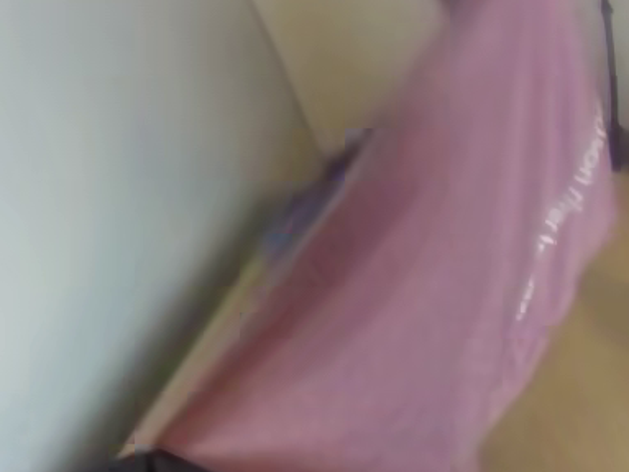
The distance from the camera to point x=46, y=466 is 74.8 cm.
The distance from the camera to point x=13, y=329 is 69.7 cm.
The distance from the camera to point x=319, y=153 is 137.7 cm.
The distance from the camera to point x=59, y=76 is 74.2 cm.
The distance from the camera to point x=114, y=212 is 84.7 cm.
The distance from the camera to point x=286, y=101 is 125.2 cm.
